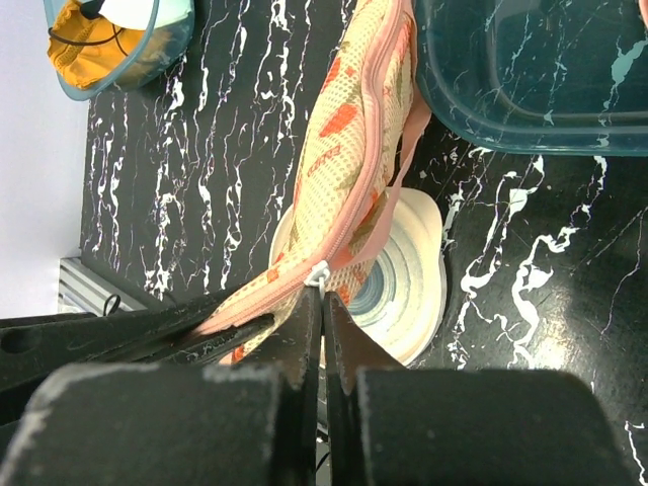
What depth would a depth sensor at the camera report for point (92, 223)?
26.7 inches
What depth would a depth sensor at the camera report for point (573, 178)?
11.2 inches
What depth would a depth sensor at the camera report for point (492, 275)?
12.6 inches
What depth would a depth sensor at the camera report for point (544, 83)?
11.4 inches
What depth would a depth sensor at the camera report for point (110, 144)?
24.6 inches
